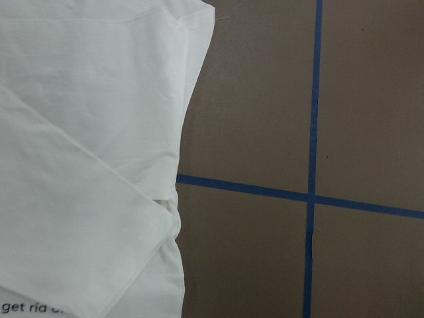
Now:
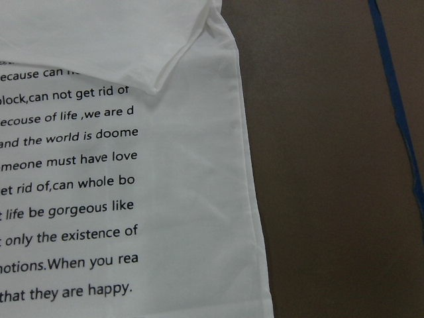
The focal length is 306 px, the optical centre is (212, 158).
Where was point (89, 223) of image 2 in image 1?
out of view
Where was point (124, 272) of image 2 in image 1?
out of view
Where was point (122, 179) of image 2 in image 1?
out of view
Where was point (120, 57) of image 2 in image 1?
[61, 276]
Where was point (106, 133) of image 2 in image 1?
out of view
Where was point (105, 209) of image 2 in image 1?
out of view
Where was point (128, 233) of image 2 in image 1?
out of view
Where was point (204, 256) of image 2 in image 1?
out of view
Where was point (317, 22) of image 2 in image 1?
[261, 264]
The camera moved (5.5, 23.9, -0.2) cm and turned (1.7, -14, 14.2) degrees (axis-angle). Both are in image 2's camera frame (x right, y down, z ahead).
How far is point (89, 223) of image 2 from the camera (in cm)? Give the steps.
In image 1: out of view, so can't triangulate
Estimated depth ≈ 26.3 cm
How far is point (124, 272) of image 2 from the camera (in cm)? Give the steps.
In image 1: out of view, so can't triangulate
Estimated depth ≈ 25.2 cm
